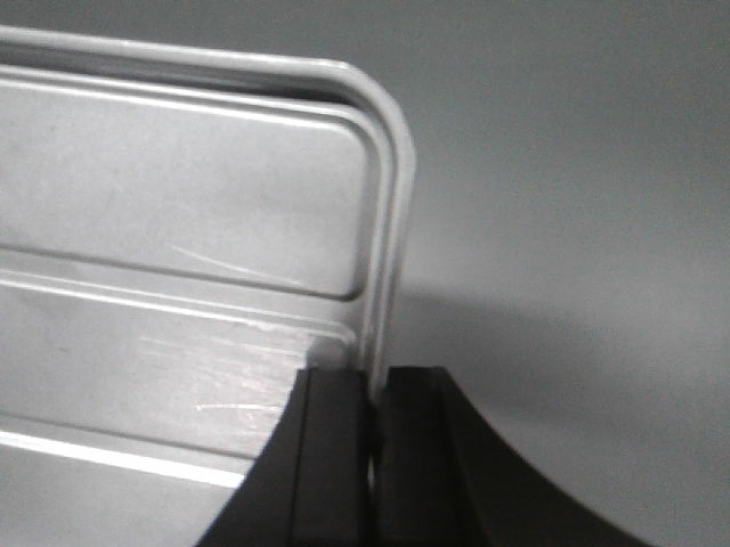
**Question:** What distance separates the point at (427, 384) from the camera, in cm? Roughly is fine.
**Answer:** It's roughly 11 centimetres from the lens.

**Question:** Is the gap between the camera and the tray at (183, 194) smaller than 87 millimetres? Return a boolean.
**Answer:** False

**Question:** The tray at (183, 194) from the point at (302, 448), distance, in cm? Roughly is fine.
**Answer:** Looks like 6 centimetres.

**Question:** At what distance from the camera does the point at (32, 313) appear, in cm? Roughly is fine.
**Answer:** Somewhere near 14 centimetres.

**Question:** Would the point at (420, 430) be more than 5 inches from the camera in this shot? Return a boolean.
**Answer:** False

